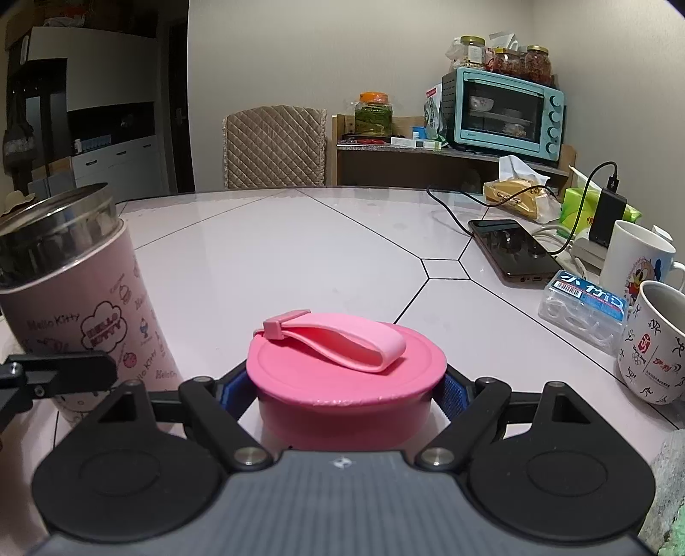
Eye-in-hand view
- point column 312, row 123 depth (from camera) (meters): 1.089
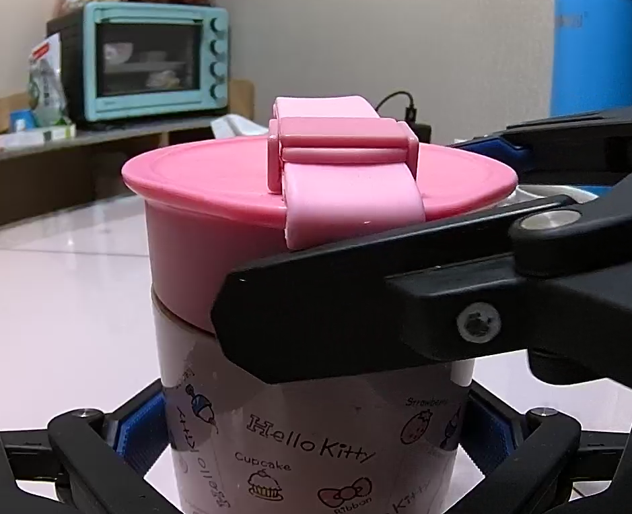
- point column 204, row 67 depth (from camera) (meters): 1.227
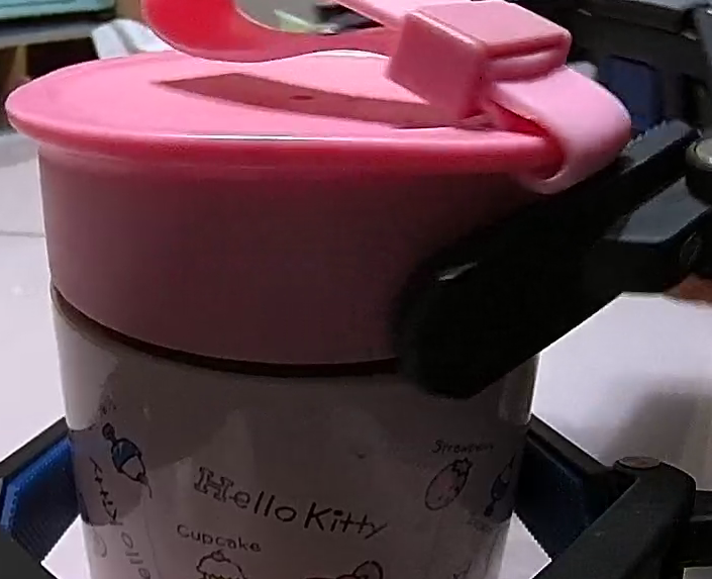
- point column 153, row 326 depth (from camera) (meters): 0.085
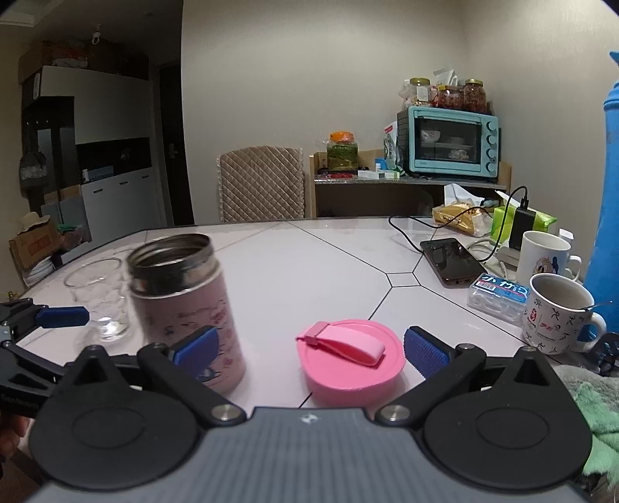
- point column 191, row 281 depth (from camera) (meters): 0.189
